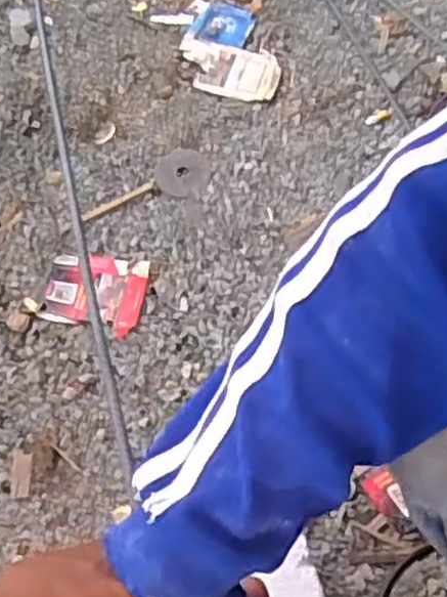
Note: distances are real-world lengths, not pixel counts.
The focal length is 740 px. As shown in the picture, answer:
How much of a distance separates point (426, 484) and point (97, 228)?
576 millimetres

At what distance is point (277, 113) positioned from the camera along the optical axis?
0.904m

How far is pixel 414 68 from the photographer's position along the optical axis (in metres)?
0.926

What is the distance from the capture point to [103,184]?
86.1cm

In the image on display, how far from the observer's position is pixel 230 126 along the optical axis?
2.931 feet

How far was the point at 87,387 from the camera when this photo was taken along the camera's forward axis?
0.751 meters

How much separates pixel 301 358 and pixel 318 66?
724mm

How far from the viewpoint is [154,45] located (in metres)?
0.960

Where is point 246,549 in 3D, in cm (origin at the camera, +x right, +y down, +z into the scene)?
(0.9, 10.5, 32.0)

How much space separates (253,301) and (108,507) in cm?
25.1

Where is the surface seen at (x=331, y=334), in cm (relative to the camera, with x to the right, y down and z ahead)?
(4.3, 1.4, 29.5)

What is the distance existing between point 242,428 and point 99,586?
89 mm

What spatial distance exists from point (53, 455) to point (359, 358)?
19.80 inches

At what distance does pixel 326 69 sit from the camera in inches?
36.75

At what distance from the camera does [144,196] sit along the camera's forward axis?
85.4 centimetres

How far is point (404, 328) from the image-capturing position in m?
0.286

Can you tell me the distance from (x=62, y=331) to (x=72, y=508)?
180 mm

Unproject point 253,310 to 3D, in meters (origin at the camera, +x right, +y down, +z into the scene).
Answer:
(0.031, 0.011, 0.786)
